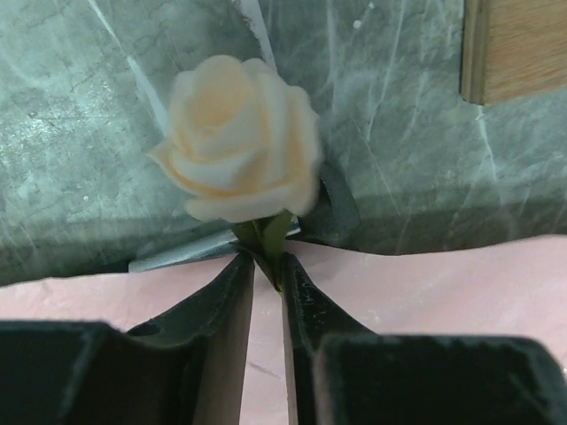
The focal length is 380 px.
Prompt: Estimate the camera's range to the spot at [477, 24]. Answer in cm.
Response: 12.7 centimeters

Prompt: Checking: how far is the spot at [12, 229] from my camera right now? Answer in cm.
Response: 13.1 centimeters

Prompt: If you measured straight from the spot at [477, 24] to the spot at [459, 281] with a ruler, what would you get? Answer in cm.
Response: 10.7 centimeters

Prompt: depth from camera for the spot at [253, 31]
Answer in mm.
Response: 118 millimeters

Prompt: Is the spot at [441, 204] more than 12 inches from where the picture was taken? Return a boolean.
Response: false

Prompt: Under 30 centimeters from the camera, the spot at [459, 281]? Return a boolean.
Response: true

